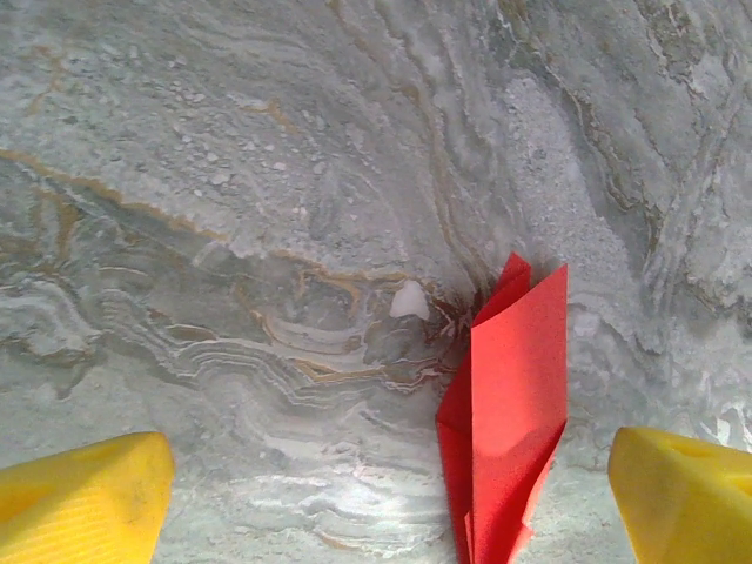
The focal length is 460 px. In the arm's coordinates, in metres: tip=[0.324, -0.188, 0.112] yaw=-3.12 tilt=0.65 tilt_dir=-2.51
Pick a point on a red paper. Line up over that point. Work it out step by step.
Red paper: pixel (502, 411)
Spot straight below the gripper: (252, 355)
Gap right in the image: about 0.112 m
Gap up in the image: about -0.038 m
Image right, in the arm's axes = (cos(yaw), sin(yaw)) = (cos(-3.12), sin(-3.12)) = (-1.000, -0.022)
Image up, in the arm's axes = (-sin(yaw), cos(yaw)) = (0.022, -1.000)
Move = gap right * image right + gap up * image up = 0.112 * (-1.000, -0.022) + (-0.038) * (0.022, -1.000) = (-0.113, 0.036) m
New position = tip + move = (0.324, -0.188) + (-0.113, 0.036) = (0.211, -0.152) m
Distance to move = sqrt((-0.113)^2 + 0.036^2) = 0.119 m
Already lined up (within 0.02 m)? 0.119 >= 0.02, so no
